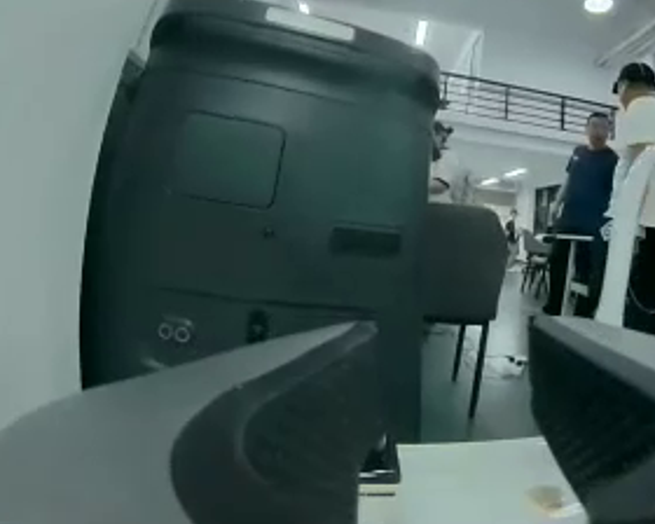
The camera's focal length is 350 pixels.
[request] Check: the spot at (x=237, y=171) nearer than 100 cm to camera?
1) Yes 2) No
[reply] 1) Yes
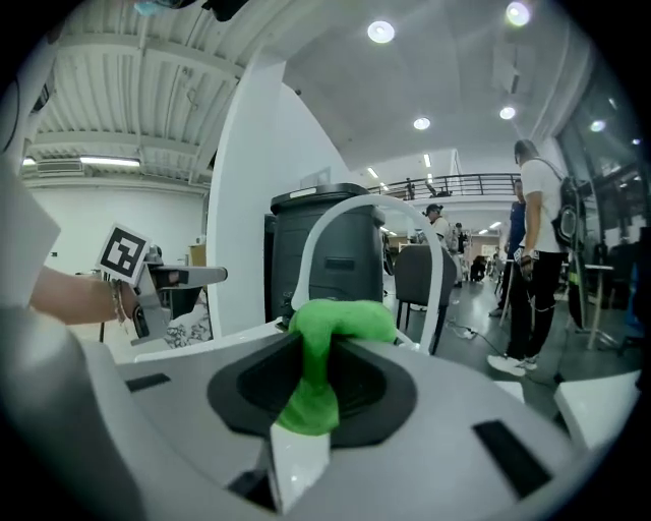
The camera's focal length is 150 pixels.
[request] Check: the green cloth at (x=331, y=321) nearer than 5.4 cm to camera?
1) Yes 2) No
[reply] 2) No
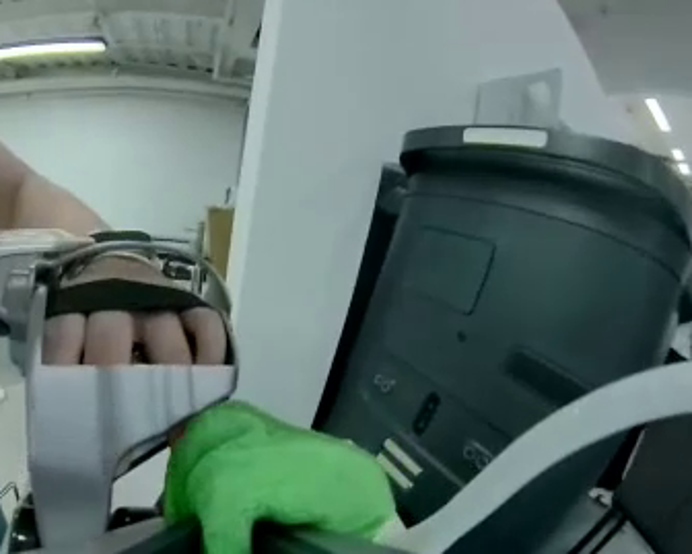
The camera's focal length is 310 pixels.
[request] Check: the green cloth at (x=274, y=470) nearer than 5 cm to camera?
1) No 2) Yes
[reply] 1) No
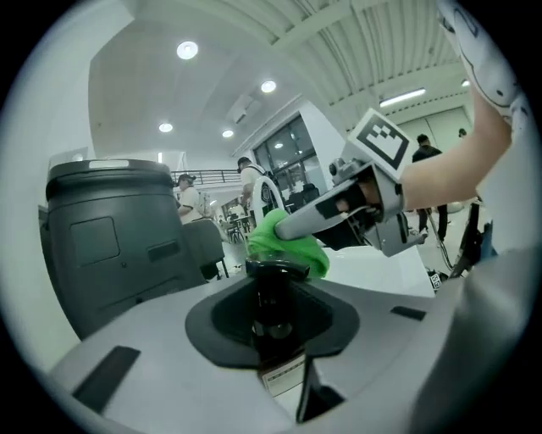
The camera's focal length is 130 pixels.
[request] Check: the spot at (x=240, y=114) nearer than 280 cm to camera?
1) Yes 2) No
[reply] 2) No
